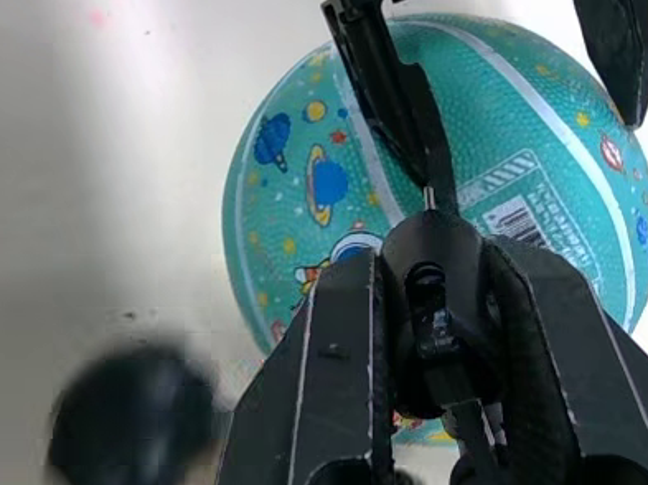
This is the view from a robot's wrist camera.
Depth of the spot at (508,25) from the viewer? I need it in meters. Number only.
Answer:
0.208
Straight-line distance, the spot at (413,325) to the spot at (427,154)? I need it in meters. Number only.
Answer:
0.102
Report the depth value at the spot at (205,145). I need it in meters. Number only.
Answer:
0.302
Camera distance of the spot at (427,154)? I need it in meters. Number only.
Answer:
0.178
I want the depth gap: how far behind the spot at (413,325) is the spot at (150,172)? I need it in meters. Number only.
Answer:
0.207
